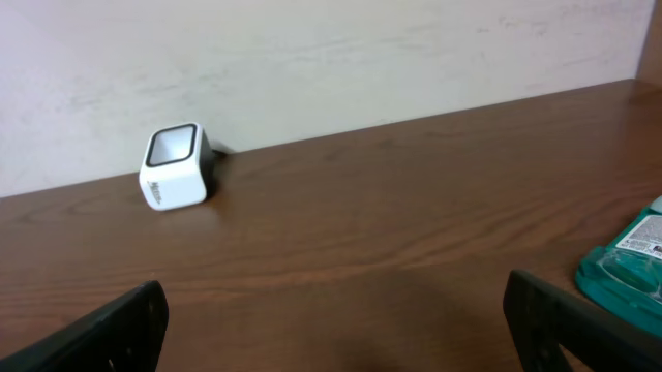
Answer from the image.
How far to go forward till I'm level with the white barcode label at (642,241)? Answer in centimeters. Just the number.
14.5
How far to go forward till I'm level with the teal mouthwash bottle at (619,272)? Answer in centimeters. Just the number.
12.4
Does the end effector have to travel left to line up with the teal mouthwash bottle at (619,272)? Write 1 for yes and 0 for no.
0
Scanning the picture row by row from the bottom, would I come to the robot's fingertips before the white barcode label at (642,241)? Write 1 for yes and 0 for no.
1
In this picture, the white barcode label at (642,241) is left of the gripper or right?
right
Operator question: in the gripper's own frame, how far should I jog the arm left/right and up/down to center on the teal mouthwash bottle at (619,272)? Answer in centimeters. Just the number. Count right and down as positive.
21.2, 8.8
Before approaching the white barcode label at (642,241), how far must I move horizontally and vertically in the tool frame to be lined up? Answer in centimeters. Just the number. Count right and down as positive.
24.1, 7.5
